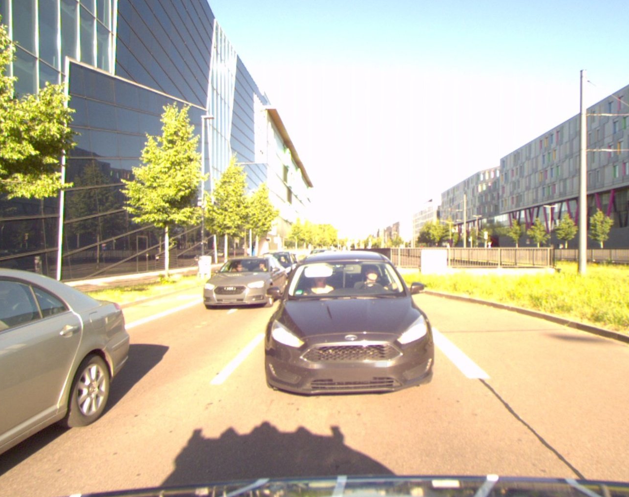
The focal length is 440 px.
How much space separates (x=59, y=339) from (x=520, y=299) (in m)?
10.0

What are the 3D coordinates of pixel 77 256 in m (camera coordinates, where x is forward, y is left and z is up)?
(20.46, 10.40, -0.34)

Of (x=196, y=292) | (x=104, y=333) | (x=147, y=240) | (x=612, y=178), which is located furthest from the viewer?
(x=612, y=178)

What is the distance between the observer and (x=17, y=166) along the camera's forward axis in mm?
9428

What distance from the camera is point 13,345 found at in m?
3.43

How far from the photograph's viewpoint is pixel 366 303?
5.42 metres

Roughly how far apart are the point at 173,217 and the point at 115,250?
700cm

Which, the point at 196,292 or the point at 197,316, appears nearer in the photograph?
the point at 197,316

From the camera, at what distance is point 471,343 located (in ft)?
24.2

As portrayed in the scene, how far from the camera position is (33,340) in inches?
144

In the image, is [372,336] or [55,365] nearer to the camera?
[55,365]

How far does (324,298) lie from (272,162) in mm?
67420

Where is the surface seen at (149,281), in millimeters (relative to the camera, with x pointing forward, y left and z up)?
(21727, 7730, -1585)

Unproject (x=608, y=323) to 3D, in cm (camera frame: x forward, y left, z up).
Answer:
(775, -540, -137)

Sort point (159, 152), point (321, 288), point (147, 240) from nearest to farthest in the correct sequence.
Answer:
point (321, 288) < point (159, 152) < point (147, 240)

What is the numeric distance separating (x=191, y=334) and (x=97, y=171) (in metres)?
16.1

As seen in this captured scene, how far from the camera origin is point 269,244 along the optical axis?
69.5m

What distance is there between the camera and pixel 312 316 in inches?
188

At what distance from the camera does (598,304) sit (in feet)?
34.6

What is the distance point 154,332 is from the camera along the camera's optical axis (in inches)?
381

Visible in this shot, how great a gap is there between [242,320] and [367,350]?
691 cm

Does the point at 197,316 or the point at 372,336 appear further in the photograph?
the point at 197,316

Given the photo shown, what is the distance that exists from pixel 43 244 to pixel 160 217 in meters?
4.66
